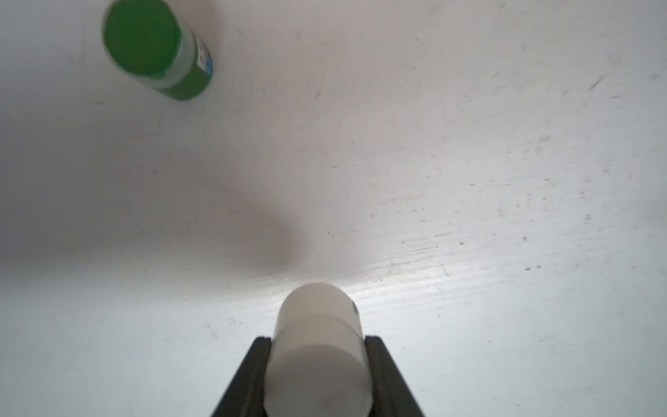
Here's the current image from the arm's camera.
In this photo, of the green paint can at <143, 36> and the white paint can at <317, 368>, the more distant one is the green paint can.
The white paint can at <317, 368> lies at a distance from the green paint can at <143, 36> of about 129 mm.
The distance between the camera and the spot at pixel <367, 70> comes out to 139 mm.
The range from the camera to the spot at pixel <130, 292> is 149 mm.
